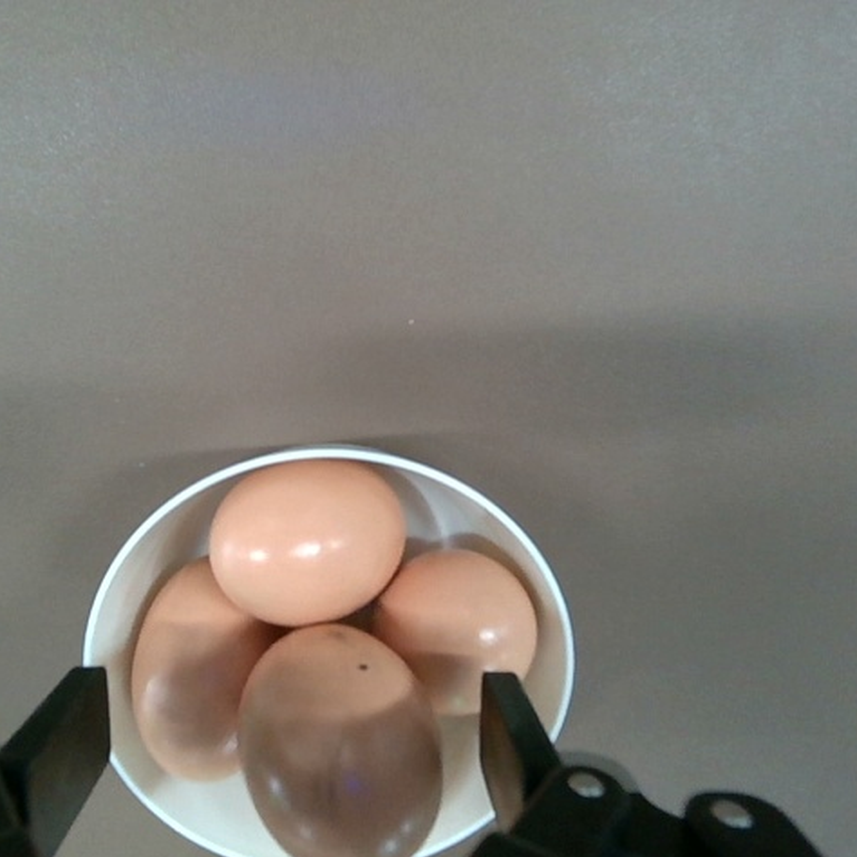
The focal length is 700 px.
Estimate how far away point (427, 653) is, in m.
0.168
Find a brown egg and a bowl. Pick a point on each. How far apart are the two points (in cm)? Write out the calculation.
Brown egg: at (339, 727), depth ~ 13.9 cm
Bowl: at (447, 514), depth ~ 19.1 cm
Difference across the image ~ 4.7 cm
Depth difference = 19.1 - 13.9 = 5.2 cm
Straight-line distance = sqrt(difference across the image**2 + depth difference**2) = sqrt(4.7**2 + 5.2**2) = 7.0 cm
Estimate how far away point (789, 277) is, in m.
0.193
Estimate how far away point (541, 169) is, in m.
0.185
